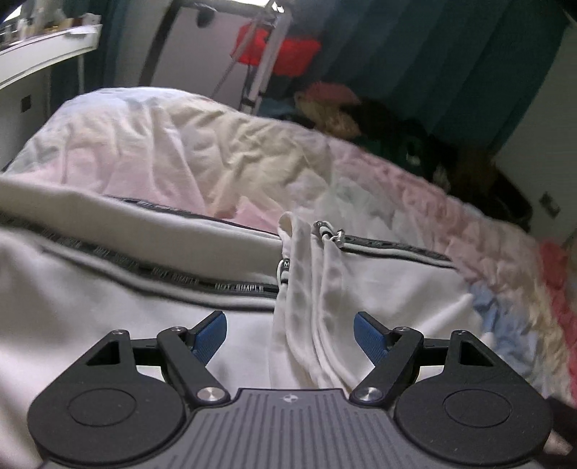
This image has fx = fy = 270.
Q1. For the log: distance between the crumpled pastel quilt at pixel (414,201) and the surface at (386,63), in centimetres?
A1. 113.0

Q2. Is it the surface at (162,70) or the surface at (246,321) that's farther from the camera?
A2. surface at (162,70)

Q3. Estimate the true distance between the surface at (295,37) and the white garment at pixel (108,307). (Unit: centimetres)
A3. 114.0

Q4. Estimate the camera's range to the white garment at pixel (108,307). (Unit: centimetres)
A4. 15.5

